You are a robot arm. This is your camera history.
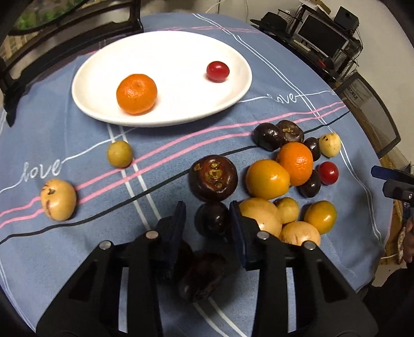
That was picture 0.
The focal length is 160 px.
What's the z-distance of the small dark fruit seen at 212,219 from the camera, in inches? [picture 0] 4.6
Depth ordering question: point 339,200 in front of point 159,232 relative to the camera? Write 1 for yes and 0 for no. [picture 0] 0
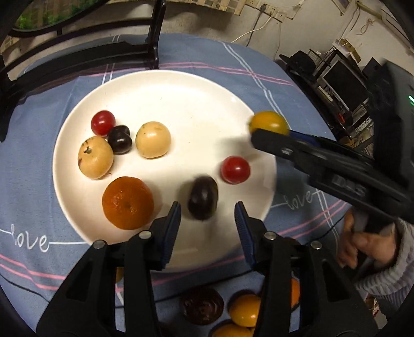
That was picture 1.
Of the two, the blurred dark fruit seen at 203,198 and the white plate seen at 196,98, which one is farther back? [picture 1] white plate
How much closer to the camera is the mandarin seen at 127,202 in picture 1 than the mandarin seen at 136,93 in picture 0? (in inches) 1.1
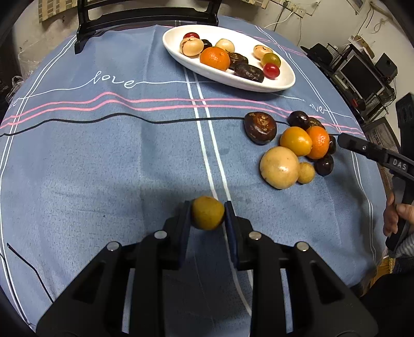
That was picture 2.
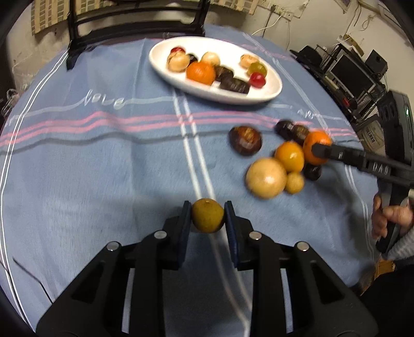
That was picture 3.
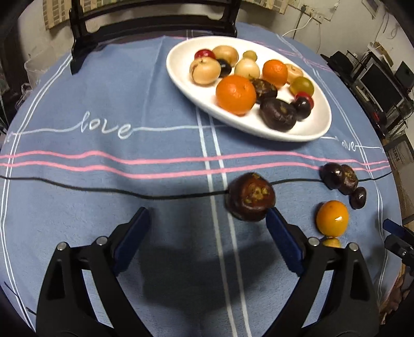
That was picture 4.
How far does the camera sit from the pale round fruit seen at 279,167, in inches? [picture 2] 5.7
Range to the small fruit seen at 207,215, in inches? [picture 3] 4.0
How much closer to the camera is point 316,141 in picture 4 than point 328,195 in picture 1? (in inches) 1.4
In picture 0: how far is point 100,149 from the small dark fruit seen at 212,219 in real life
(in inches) 5.2
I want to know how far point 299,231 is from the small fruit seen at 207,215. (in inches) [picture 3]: 5.2
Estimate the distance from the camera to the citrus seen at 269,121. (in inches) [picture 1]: 5.1
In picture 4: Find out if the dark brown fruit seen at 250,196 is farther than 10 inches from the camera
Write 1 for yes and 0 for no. 0
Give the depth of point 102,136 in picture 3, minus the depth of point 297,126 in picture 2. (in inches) -2.1
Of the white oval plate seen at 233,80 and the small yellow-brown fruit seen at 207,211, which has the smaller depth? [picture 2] small yellow-brown fruit
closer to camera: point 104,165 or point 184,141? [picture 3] point 104,165
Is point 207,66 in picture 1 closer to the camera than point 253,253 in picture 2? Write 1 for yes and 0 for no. 0
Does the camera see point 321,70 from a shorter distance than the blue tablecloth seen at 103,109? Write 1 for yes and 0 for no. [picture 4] 0
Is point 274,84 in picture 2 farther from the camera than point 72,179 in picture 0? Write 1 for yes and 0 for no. 1
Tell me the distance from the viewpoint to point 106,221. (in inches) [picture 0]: 4.5
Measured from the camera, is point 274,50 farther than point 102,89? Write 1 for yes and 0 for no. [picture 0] 1
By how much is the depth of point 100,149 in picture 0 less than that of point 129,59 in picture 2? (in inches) 2.2
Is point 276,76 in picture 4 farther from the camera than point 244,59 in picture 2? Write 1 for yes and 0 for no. 0
